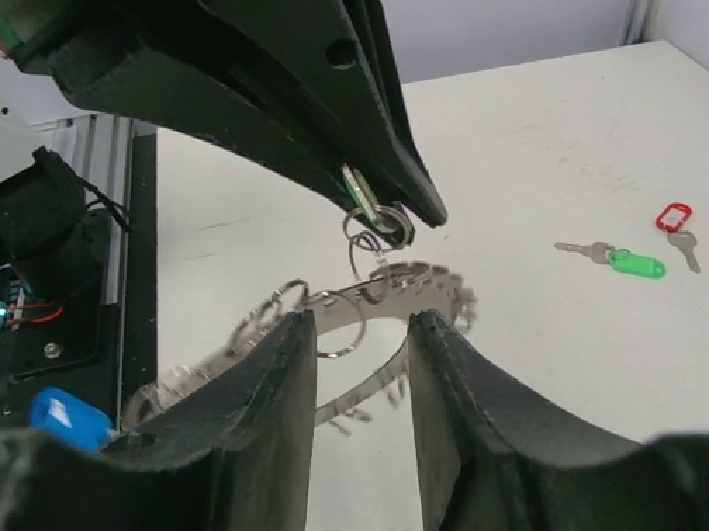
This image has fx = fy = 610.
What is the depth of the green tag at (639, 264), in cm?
52.4
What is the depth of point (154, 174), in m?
0.69
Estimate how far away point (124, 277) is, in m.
0.57
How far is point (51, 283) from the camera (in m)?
0.52
